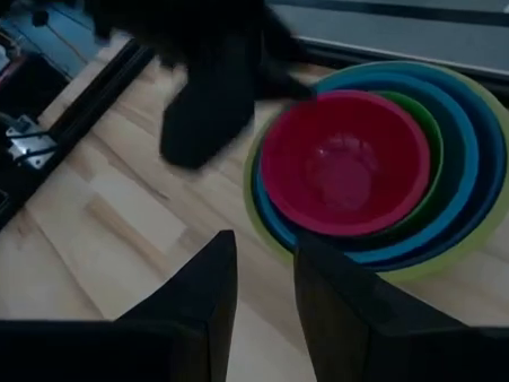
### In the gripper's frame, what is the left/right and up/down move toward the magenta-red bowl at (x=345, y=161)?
3.5 in right, then 1.5 in down

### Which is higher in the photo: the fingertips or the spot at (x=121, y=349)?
the fingertips

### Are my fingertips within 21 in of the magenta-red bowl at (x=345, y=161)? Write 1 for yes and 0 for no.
1

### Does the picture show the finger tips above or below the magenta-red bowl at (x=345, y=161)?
below

